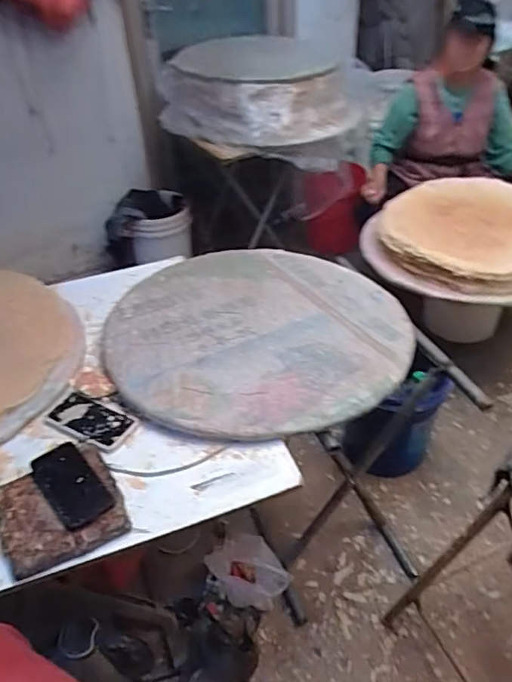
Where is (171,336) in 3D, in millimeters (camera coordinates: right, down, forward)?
(-178, -9, 1124)

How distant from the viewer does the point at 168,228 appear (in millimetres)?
2388

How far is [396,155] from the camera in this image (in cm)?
226.0

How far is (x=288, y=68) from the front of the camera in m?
1.832

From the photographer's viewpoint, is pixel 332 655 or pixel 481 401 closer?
pixel 481 401

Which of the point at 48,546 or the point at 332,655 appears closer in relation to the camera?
the point at 48,546

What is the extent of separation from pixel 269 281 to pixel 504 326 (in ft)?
4.307

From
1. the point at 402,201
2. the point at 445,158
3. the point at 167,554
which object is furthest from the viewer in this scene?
the point at 445,158

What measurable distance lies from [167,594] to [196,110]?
1.869m

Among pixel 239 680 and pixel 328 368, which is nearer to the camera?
pixel 328 368

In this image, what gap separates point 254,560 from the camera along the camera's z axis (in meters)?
1.284

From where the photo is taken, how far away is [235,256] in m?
1.411

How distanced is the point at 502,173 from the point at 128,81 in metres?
1.613

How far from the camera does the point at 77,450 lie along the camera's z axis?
0.904 m

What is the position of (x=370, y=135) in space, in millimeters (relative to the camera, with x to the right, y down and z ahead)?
(487, -876, 2264)

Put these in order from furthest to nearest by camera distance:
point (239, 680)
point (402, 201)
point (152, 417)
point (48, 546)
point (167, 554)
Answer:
point (402, 201) > point (167, 554) > point (239, 680) > point (152, 417) > point (48, 546)

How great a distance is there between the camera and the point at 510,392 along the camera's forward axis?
187.3 cm

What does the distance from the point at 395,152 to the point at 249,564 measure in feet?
5.810

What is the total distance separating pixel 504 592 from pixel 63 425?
117.0 centimetres

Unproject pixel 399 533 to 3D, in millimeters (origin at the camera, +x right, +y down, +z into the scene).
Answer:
(405, 543, 1505)

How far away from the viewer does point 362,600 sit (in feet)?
4.531

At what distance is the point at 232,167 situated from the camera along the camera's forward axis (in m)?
2.183

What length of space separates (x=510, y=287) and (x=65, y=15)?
1.962 meters
